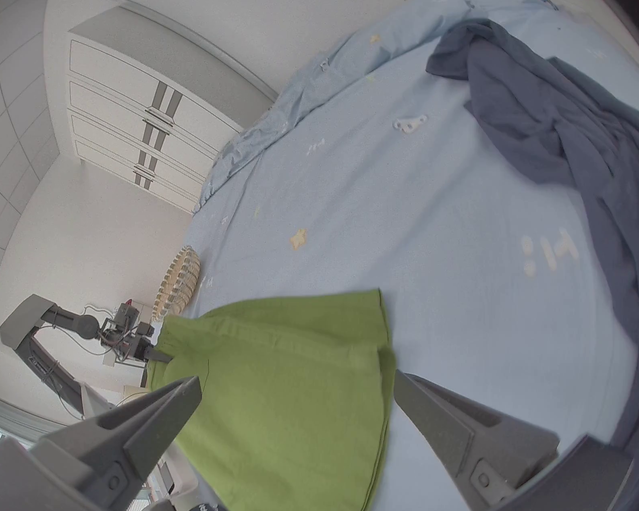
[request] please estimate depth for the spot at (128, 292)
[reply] Around 2414 millimeters.
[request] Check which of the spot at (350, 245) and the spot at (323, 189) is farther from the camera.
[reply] The spot at (323, 189) sits farther back.
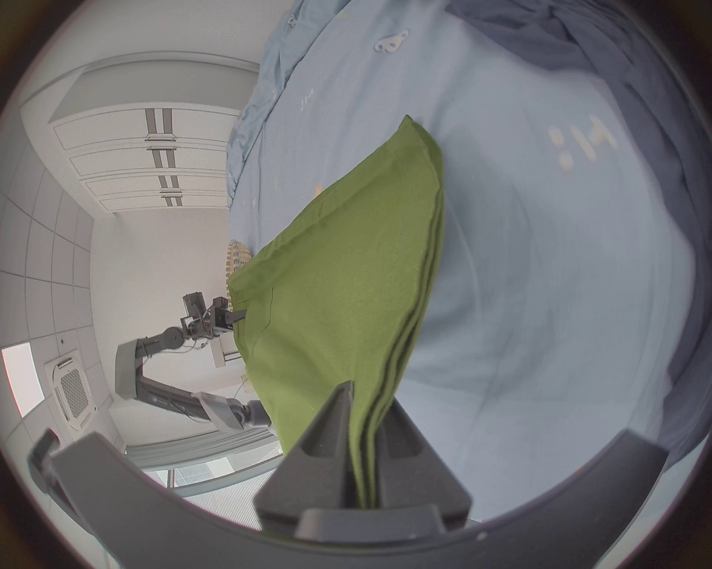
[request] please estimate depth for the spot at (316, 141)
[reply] Around 264 millimeters.
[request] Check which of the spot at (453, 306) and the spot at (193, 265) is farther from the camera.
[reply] The spot at (193, 265) sits farther back.
